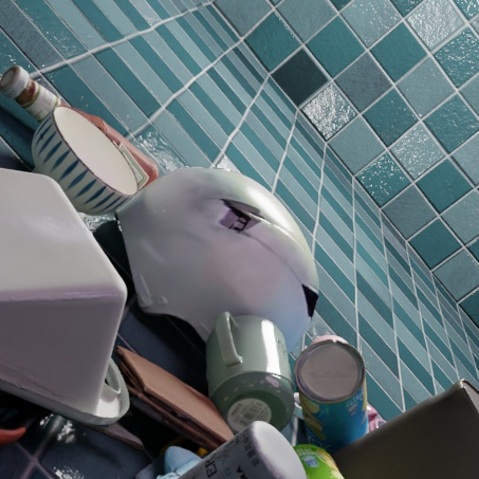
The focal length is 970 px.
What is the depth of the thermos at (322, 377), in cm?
122.6
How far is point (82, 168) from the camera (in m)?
0.948
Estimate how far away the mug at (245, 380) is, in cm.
93.3
